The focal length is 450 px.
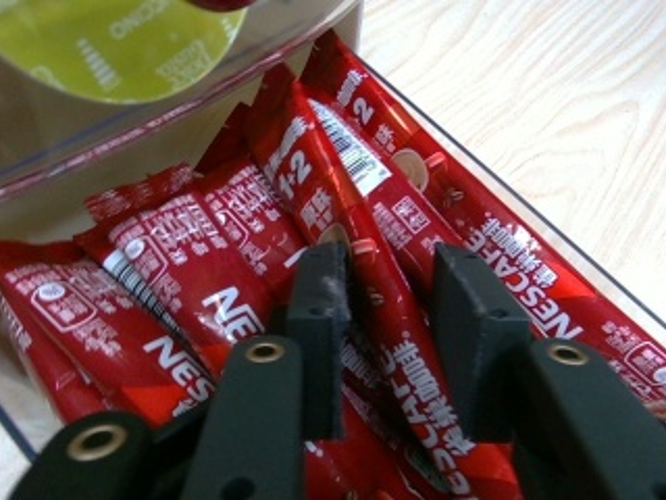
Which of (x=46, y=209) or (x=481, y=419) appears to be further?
(x=46, y=209)

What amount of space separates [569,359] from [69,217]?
10.8 cm

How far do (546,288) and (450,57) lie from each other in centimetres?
20.6

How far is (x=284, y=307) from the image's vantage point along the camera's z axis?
92mm

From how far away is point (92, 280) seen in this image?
10.2 cm

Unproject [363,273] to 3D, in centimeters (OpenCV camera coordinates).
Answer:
(0.6, 0.5, 9.1)

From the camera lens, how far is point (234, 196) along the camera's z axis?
0.398 ft

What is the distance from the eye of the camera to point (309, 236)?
0.115 meters

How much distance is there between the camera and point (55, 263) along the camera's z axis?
3.96 inches

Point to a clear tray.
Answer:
[610, 284]

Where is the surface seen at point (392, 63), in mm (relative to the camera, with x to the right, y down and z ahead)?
(36, -112, 269)

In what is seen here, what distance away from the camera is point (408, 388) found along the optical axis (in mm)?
86

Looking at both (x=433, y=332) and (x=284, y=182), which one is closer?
(x=433, y=332)

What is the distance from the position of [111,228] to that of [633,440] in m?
0.108

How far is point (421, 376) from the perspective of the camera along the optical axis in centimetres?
8.6

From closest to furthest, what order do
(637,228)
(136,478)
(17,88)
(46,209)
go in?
(136,478), (17,88), (46,209), (637,228)

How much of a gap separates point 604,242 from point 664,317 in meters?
0.041

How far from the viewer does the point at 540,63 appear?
0.919 ft
